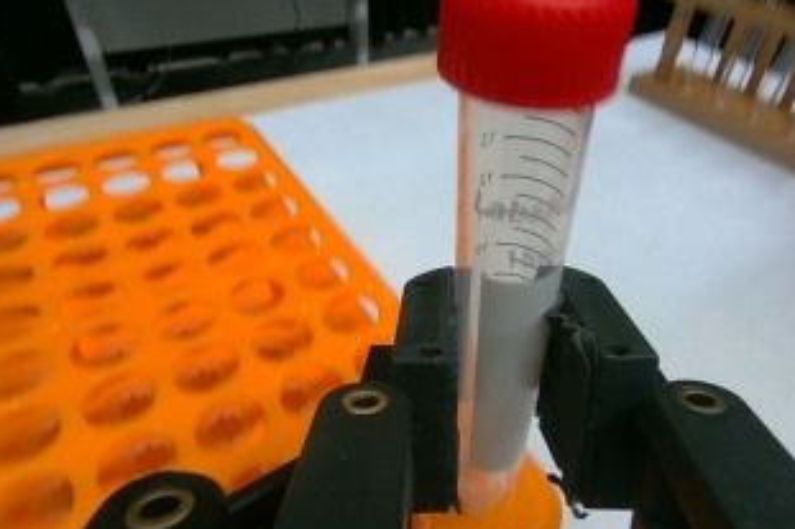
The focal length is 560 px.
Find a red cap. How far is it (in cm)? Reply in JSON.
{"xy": [532, 42], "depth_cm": 5.9}
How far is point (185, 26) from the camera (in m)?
1.496
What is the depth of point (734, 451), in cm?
6.3
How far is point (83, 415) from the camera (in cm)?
14.1
